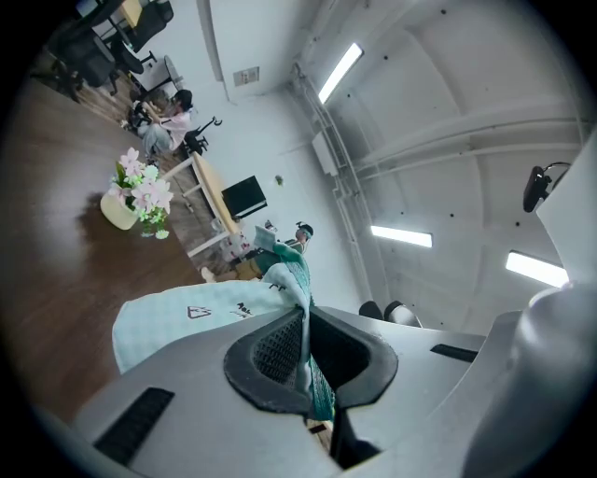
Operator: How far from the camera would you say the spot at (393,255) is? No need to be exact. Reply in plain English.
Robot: The spot at (393,255) appears at a camera distance of 3.5 m.
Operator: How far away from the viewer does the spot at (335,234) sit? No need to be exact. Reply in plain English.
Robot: From where the picture was taken, the spot at (335,234) is about 3.8 m away.
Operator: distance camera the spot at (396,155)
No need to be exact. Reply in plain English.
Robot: The distance between the lens and the spot at (396,155) is 1.9 m.
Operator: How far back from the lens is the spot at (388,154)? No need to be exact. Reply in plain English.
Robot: The distance between the lens and the spot at (388,154) is 2.1 m.
